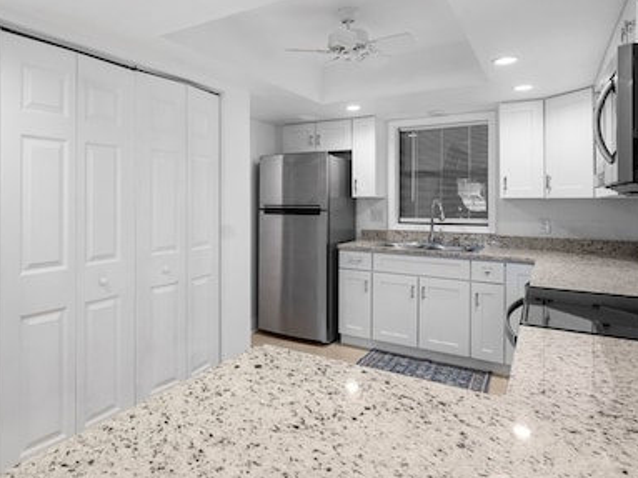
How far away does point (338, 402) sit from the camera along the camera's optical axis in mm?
814

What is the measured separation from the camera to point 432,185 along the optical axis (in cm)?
443

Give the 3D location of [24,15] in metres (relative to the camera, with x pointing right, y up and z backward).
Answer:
(-1.27, 0.96, -1.72)

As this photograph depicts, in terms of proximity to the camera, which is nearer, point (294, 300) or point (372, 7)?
point (372, 7)

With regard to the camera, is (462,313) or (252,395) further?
(462,313)

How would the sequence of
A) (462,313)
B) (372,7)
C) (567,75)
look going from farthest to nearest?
1. (462,313)
2. (567,75)
3. (372,7)

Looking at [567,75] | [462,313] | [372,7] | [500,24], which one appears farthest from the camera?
[462,313]

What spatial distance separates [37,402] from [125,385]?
1.66 feet

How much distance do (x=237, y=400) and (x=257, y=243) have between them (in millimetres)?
3744

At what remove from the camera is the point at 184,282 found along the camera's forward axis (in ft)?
9.11

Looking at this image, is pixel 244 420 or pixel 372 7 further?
pixel 372 7

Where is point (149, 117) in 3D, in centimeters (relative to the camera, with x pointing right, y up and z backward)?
(-98, 69, -244)

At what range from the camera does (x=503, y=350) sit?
3668mm

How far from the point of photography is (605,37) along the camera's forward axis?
2.33 m

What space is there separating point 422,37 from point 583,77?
102 cm

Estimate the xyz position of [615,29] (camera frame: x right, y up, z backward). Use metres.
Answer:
(1.28, 0.94, -2.20)

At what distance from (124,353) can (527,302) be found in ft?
6.36

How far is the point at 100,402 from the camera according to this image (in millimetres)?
2274

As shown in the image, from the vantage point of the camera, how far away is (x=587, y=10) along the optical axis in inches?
79.0

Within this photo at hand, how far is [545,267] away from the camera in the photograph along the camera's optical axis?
10.2 ft

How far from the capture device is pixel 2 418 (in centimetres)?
182

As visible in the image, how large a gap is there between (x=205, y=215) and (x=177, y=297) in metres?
0.56

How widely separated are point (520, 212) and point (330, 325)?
186 cm
